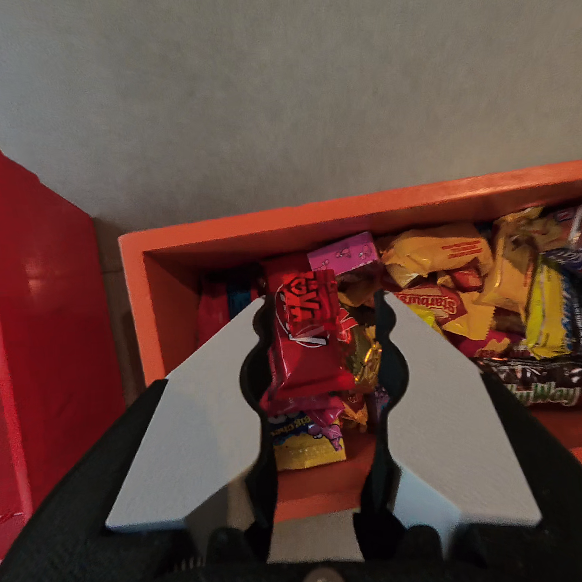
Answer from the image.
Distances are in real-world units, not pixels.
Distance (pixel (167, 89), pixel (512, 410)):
28.0cm
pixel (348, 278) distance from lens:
20.0cm
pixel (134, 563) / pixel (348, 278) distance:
16.2cm
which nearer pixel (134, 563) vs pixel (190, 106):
pixel (134, 563)
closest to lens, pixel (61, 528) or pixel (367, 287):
pixel (61, 528)
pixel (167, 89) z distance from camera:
27.2cm
